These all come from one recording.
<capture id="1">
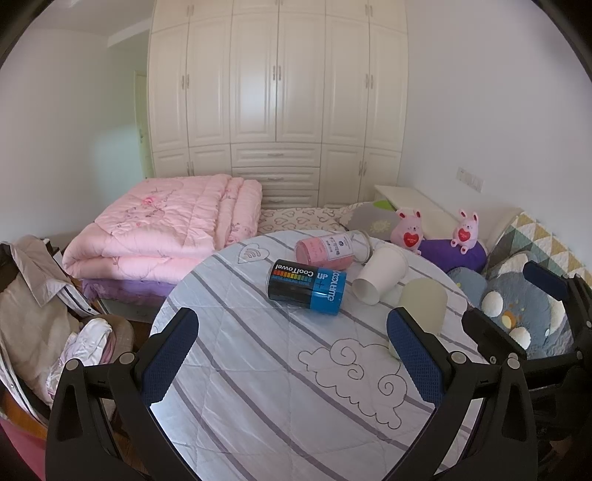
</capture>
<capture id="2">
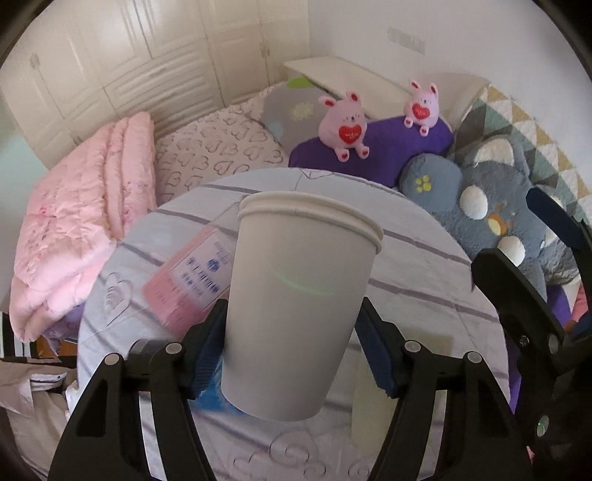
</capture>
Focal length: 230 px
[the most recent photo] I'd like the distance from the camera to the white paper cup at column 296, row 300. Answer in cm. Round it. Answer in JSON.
{"value_cm": 8}
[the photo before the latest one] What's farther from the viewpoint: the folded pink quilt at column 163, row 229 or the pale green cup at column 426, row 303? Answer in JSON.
{"value": "folded pink quilt"}
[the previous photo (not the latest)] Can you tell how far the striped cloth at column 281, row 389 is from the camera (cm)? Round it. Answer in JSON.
{"value_cm": 23}
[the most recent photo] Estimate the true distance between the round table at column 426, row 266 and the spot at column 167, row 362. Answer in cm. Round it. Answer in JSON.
{"value_cm": 25}
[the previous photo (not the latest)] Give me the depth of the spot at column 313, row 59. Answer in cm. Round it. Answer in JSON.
{"value_cm": 142}
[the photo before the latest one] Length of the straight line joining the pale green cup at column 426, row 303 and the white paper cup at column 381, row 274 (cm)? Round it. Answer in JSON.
{"value_cm": 9}
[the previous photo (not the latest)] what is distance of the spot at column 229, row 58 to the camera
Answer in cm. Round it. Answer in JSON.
{"value_cm": 136}
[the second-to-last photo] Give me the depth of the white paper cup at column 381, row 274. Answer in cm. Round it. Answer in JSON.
{"value_cm": 33}
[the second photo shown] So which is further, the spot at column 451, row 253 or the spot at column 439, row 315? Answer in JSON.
{"value": "spot at column 451, row 253"}
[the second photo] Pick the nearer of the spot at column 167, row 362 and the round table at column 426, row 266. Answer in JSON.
{"value": "spot at column 167, row 362"}
